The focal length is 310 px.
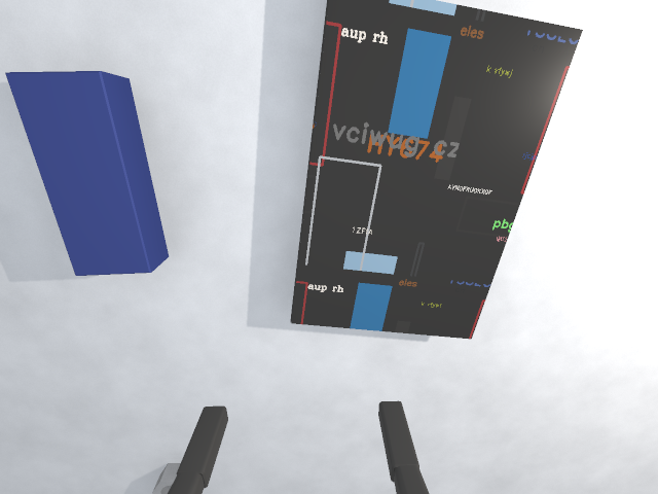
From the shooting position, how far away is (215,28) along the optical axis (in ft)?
0.590

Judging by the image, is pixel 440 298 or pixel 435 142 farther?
pixel 440 298

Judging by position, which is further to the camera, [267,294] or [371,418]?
[371,418]

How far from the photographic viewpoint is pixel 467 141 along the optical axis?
190mm

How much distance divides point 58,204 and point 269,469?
298 mm

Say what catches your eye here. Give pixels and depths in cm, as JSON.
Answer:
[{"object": "book", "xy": [419, 160], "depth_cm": 19.3}, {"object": "block", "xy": [93, 168], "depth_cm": 17.6}]

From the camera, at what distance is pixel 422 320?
23.5 centimetres

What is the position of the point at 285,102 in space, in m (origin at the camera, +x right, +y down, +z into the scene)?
(-0.027, -0.091, 0.196)

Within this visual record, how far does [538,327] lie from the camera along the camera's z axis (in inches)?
10.58

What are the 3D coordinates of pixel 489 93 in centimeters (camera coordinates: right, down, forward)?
(9.4, -8.9, 18.1)

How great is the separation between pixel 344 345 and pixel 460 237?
0.129 metres

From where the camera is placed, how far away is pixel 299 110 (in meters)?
0.198

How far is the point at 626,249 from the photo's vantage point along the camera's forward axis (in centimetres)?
24.6

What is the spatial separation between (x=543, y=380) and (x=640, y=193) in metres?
0.177

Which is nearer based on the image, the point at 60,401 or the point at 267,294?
the point at 267,294

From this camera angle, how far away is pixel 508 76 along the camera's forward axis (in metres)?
0.179

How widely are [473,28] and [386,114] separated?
0.062 m

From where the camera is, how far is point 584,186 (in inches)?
8.89
